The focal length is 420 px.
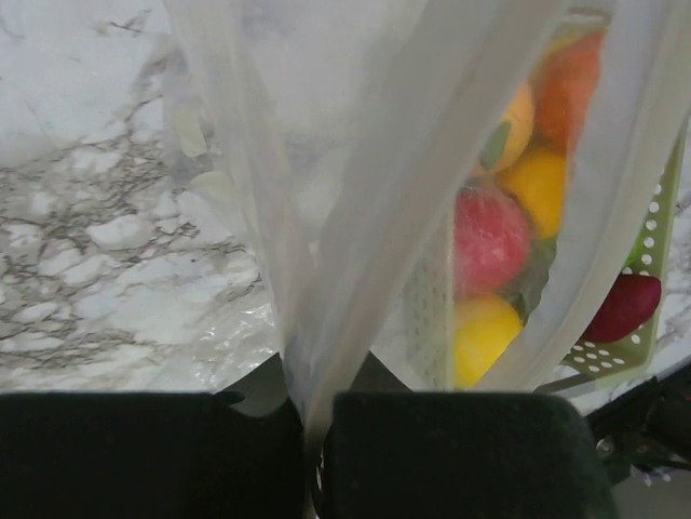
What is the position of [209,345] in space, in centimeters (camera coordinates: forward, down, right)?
(32.2, 6.1, -10.6)

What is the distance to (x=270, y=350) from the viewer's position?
339 mm

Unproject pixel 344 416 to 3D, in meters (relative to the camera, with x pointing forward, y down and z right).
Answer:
(0.032, 0.011, 0.000)

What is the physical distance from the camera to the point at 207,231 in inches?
11.86

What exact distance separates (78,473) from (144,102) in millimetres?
290

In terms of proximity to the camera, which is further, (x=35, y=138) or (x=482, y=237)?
(x=482, y=237)

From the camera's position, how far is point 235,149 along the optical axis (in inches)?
11.60

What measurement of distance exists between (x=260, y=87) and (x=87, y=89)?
106 millimetres

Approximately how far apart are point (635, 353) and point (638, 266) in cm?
7.6

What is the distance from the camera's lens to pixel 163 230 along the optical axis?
291 millimetres

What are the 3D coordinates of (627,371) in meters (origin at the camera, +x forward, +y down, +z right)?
(0.362, 0.092, 0.241)

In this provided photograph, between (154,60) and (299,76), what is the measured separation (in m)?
0.093

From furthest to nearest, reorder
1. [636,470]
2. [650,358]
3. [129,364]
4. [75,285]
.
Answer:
[636,470], [650,358], [129,364], [75,285]

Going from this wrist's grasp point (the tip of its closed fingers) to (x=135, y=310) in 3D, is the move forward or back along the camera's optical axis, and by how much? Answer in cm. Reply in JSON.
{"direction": "forward", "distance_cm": 14.9}

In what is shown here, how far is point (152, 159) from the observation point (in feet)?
0.914

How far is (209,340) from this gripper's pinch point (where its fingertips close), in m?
0.201

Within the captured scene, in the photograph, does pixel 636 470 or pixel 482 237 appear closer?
pixel 482 237

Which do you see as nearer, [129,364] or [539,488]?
[539,488]

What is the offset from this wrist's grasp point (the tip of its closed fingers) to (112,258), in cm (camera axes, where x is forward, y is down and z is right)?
(13.6, -2.3, -15.3)

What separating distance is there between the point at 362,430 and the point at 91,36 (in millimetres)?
309

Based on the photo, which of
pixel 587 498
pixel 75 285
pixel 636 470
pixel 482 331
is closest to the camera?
pixel 587 498

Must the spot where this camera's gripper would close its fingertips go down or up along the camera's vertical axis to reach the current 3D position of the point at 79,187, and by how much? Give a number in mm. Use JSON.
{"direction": "up", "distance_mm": 68}

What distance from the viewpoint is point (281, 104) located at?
29.6 centimetres

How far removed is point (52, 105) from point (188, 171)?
0.085 metres

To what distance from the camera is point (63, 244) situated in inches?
10.75

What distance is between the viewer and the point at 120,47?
258 mm

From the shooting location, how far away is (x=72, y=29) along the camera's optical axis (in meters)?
0.248
